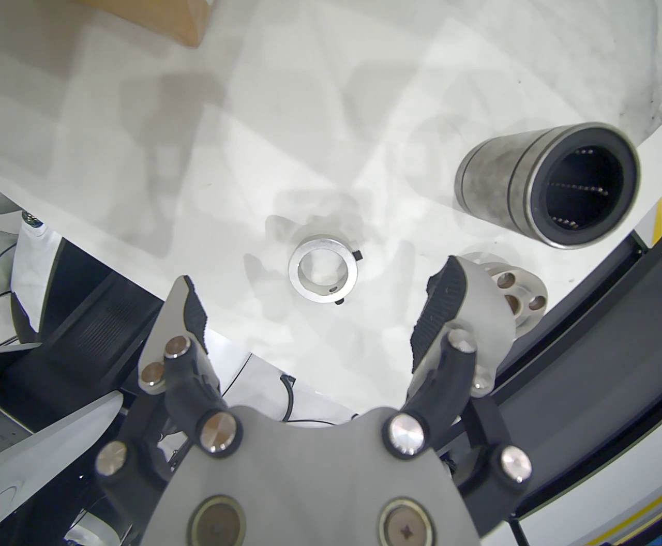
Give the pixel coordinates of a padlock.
There isn't a padlock in this view.

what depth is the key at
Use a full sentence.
I don't see a key.

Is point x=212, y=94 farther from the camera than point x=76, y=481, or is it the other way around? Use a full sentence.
Out of point x=212, y=94 and point x=76, y=481, the one further from the camera is point x=76, y=481.

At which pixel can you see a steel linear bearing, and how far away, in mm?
x=496, y=181, 113 mm

